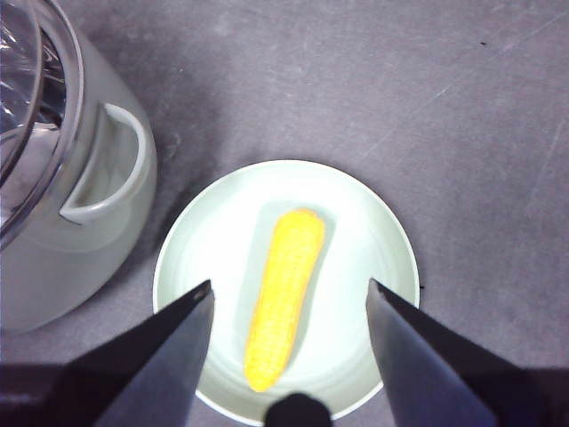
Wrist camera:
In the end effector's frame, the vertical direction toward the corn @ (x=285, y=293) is down.
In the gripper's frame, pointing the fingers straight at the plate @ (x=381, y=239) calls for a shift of 7.3 centimetres to the right and 6.5 centimetres down.
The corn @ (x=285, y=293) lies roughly 15.7 centimetres from the fingertips.
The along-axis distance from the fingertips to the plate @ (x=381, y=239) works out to 17.8 centimetres.
